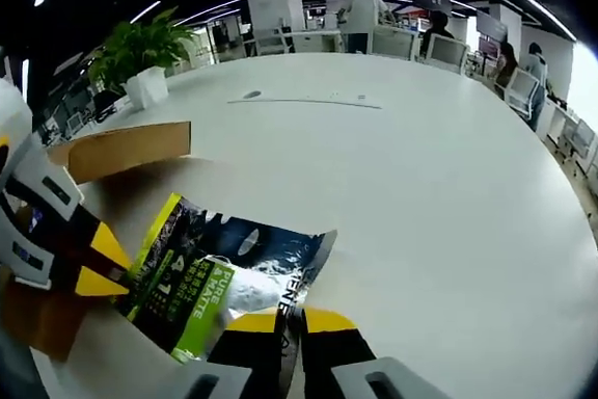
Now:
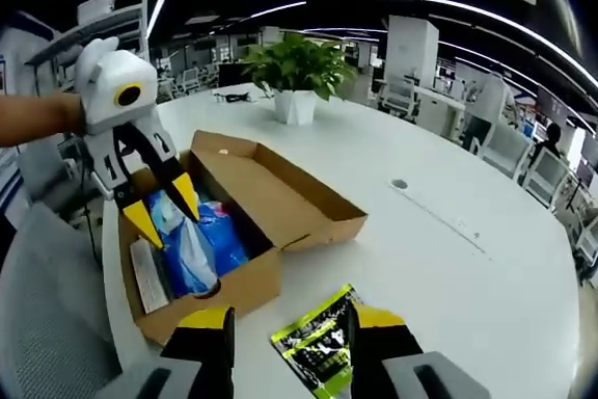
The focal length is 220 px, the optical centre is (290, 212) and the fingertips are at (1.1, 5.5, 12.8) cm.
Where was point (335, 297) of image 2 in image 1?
[165, 216]
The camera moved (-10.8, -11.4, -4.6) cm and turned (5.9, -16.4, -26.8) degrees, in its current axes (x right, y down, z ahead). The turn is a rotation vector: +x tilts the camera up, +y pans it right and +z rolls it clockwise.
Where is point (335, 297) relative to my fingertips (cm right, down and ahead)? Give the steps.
Same point in image 1: (165, 216)
Lens distortion: too large to triangulate
Depth ≈ 24.9 cm
Right of the camera ≈ 5.5 cm
Down from the camera ≈ 10.3 cm
From the fingertips = (right, down, depth) − fingertips = (5.5, 10.3, 24.9) − (1.1, 5.5, 12.8) = (4.4, 4.8, 12.1) cm
Between the fingers? no
